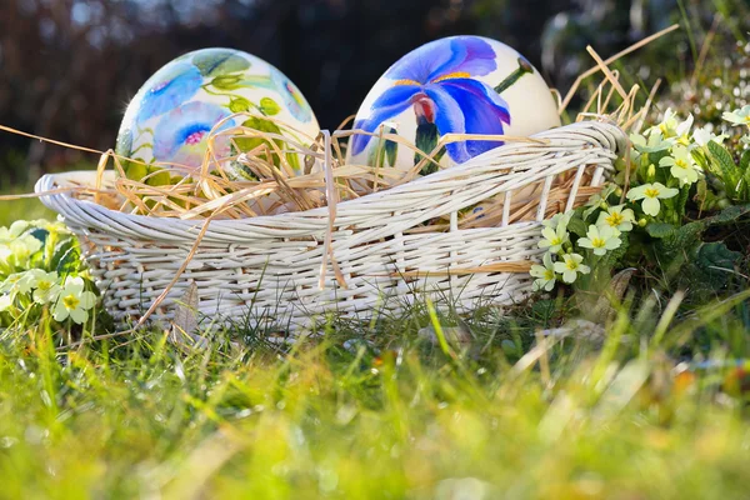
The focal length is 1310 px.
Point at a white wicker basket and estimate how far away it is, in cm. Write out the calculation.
Position in the image: (361, 238)
Opposite edges: (96, 278), (601, 183)
Size in the image = √((601 − 96)² + (278 − 183)²) = 514 px
True size ≈ 31.0 cm
Depth = focal length × true size ÷ size in the image = 1310 × 31.0 ÷ 514 = 79.0 cm
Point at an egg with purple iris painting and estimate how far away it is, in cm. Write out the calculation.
Position in the image: (450, 104)
Opposite edges: (353, 136), (543, 79)
Size in the image = √((543 − 353)² + (136 − 79)²) = 198 px
True size ≈ 12.8 cm
Depth = focal length × true size ÷ size in the image = 1310 × 12.8 ÷ 198 = 84.7 cm
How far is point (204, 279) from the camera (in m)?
0.80
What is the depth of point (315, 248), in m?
0.78
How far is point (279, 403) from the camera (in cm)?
65.1
